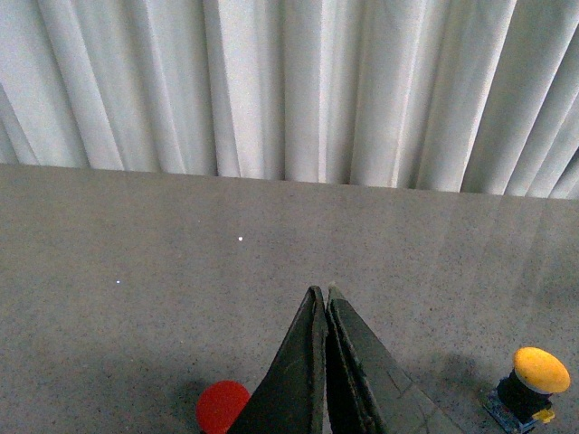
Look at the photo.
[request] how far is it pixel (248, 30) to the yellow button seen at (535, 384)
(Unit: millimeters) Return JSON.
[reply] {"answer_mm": 571}
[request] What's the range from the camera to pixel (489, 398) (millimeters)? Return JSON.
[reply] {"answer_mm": 307}
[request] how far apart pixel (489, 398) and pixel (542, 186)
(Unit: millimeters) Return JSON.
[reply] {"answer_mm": 518}
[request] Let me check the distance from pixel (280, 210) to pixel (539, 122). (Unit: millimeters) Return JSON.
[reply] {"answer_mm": 456}
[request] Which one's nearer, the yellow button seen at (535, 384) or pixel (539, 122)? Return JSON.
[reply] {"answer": "yellow button seen at (535, 384)"}
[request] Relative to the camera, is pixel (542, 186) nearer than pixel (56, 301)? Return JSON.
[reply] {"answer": false}
